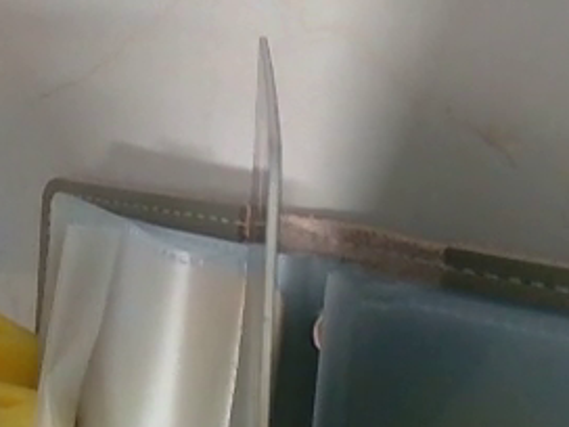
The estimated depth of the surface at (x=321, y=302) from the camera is 13 cm.
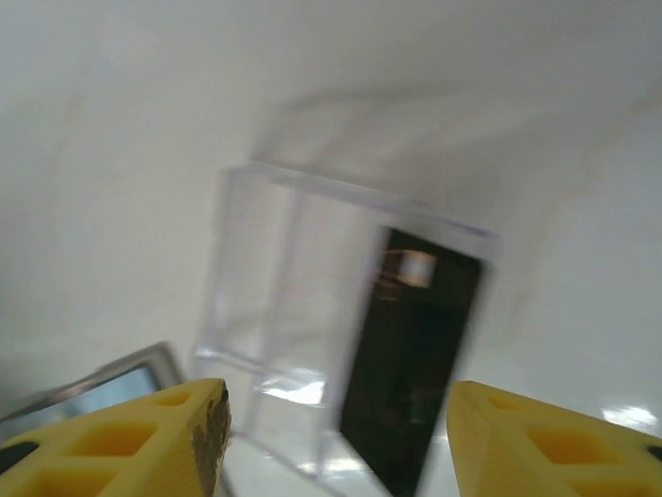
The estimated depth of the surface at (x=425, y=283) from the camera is 14 cm.
